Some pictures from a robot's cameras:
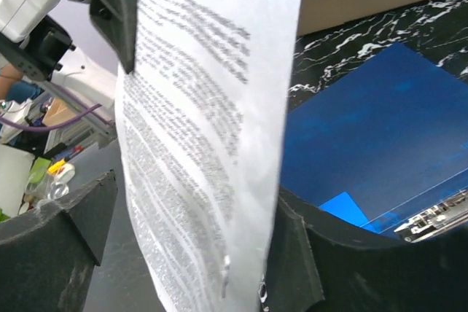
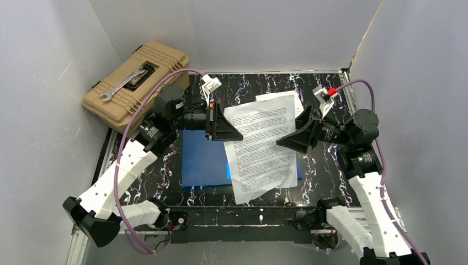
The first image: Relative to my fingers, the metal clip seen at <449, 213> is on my right.
